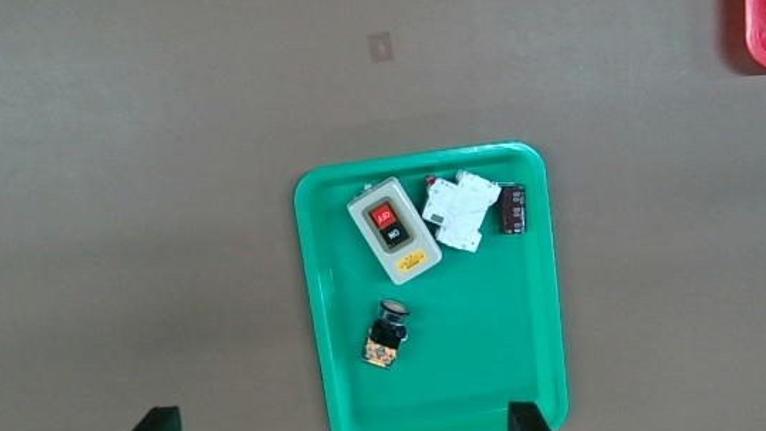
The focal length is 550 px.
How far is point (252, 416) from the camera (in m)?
0.62
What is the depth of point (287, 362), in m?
0.62
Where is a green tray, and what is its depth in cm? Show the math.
Pixel: (483, 349)
Endpoints: (313, 318), (556, 285)
Span in the image = sqrt((556 - 313)^2 + (318 - 285)^2) = 245 px
Real span: about 26.3 cm
Depth = focal length * real span / span in the image = 550 * 26.3 / 245 = 59.0 cm
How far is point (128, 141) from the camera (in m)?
0.58
